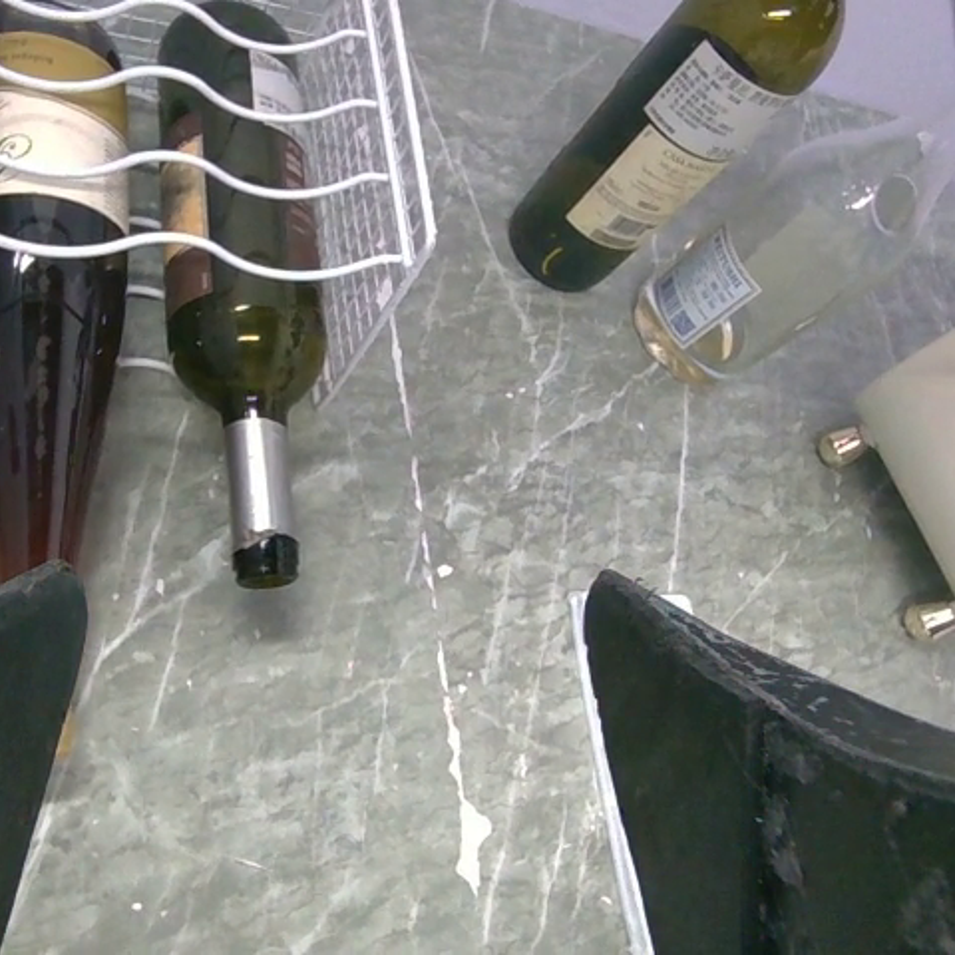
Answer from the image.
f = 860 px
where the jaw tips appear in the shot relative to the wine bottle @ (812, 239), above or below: below
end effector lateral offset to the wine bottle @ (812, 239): right: 9.4 in
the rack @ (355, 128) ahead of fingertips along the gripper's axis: 11.2 in
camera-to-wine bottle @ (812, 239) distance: 17.8 in
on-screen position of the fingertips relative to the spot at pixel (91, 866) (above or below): above
